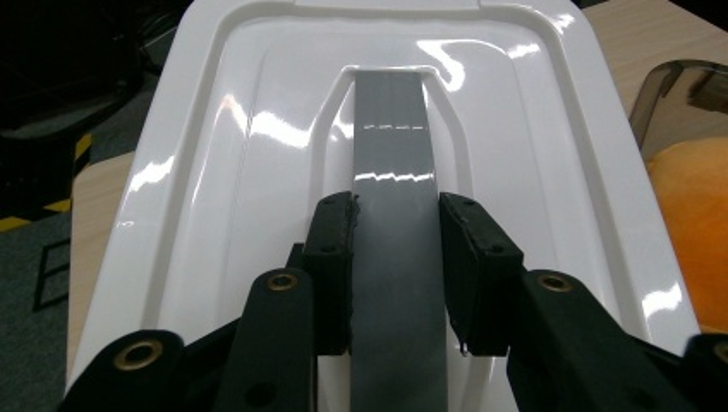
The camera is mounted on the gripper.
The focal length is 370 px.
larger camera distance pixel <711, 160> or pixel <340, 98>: pixel <711, 160>
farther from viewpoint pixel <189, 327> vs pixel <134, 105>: pixel <134, 105>
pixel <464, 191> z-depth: 10.9 cm
